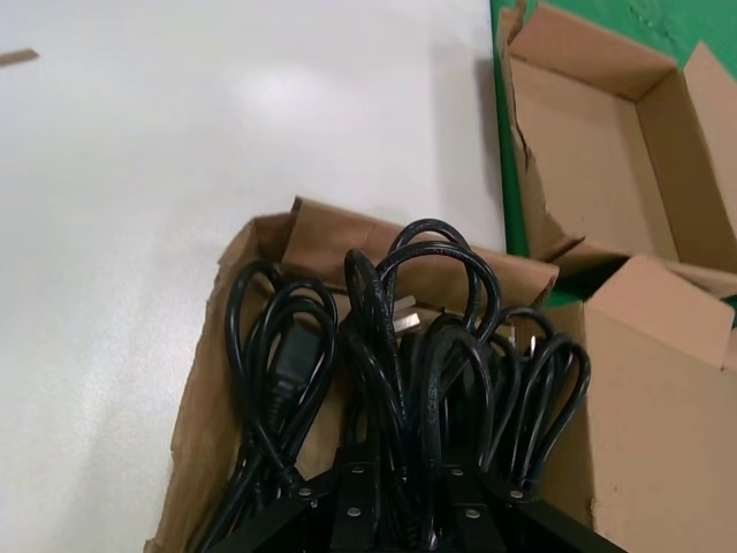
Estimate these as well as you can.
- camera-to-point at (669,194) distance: 43.5 centimeters.
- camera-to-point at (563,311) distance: 30.9 centimeters.
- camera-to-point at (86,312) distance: 24.4 centimeters.
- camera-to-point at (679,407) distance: 33.6 centimeters.
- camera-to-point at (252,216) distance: 29.8 centimeters.
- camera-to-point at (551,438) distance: 25.9 centimeters.
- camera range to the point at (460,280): 28.8 centimeters.
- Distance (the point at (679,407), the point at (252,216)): 34.2 centimeters.
